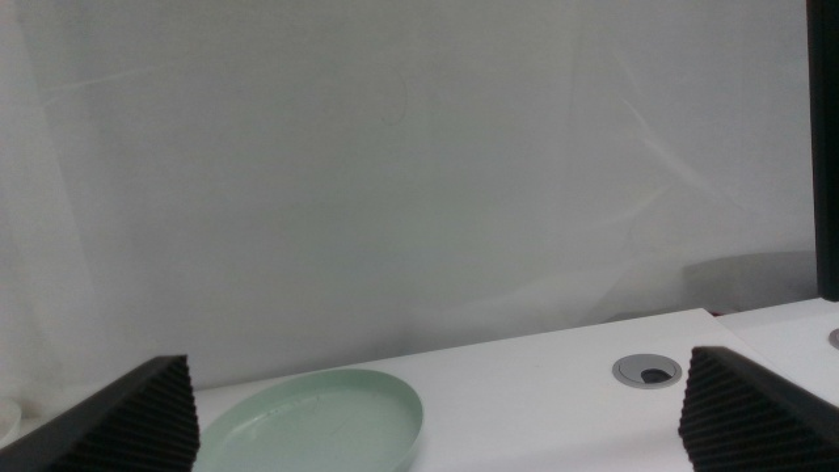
Quick one: gripper-relative move to the mint bowl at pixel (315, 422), all three components? Tell me briefly.
Head 3.7 inches left, 9.9 inches down and 12.6 inches forward.

Gripper needs to go left or right to reach the round grommet? Tell me briefly.
Should be right.

How deep is the round grommet relative to the fingertips, in the gripper's pointing direction? Tell me briefly.
About 13.6 inches, forward only.

